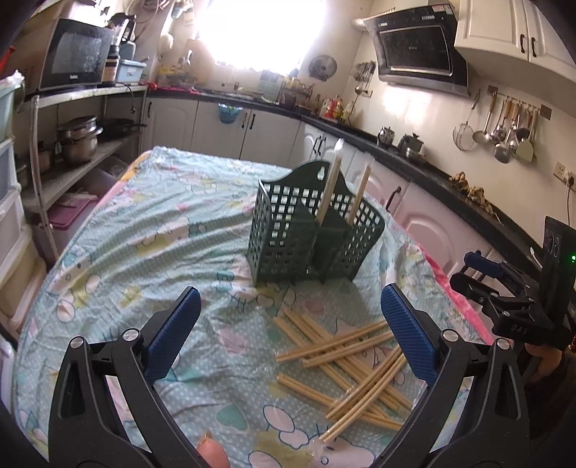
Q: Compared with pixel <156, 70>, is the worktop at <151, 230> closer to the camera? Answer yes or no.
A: Yes
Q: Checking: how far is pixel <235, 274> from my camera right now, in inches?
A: 11.7
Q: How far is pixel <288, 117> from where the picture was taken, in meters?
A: 1.601
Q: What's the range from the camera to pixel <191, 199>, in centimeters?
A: 42.0
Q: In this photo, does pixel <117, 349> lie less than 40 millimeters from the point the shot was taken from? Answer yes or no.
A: No
